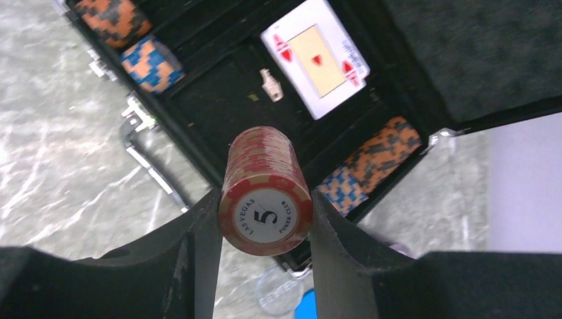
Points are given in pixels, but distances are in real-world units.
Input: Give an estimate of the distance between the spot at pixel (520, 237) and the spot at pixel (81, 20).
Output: Straight line: 532 mm.
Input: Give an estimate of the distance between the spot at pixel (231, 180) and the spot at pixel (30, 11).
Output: Straight line: 240 mm.
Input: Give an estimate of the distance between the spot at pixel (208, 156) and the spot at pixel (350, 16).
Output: Straight line: 180 mm.
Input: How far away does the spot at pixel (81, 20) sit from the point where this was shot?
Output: 217 mm, roughly.
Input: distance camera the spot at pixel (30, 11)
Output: Roughly 240 mm from the viewpoint.
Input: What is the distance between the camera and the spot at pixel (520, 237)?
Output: The spot at pixel (520, 237) sits about 404 mm away.
